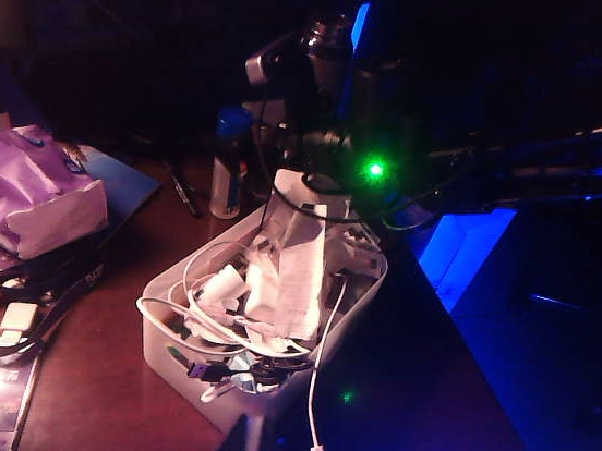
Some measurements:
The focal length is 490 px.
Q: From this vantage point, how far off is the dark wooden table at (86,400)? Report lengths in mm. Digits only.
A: 436
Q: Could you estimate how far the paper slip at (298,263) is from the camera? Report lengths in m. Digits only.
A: 0.483
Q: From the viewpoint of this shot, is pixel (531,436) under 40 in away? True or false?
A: False
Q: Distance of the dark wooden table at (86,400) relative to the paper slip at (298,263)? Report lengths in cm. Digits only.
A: 22.4
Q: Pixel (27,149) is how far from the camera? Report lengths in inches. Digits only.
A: 20.3
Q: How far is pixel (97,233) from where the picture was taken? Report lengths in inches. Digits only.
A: 22.1
